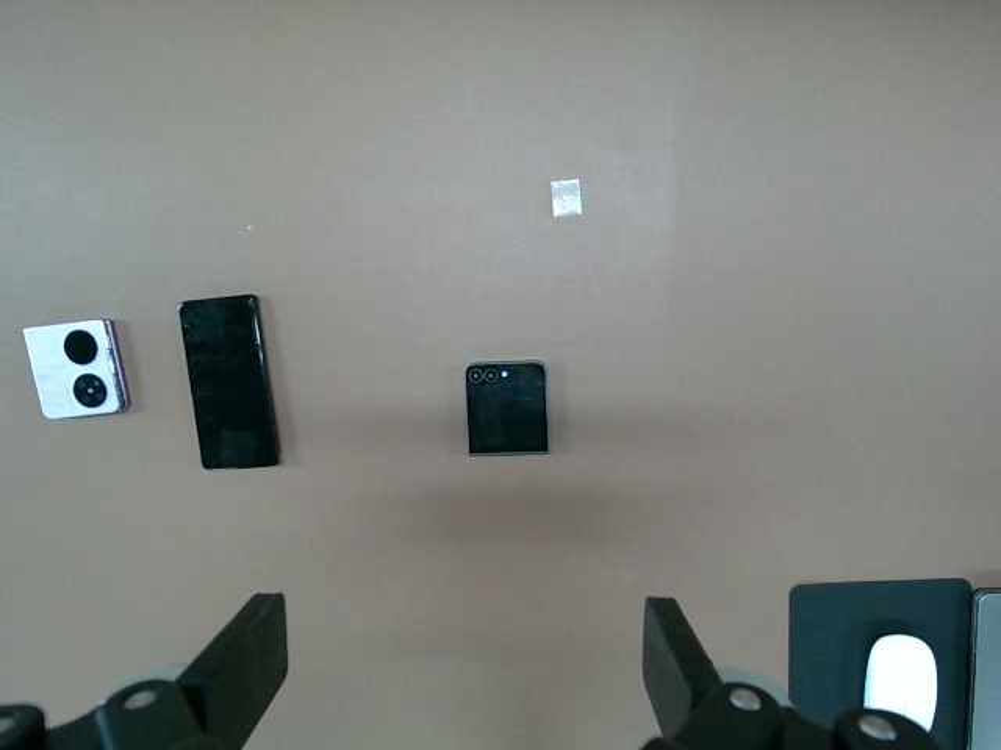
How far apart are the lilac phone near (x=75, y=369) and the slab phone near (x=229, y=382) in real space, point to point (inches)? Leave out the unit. 5.6
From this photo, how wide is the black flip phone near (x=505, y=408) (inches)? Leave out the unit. 2.8
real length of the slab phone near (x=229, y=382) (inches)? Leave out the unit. 6.2
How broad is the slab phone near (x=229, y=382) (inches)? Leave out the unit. 2.9
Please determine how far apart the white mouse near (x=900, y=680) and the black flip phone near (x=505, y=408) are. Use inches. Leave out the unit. 17.4
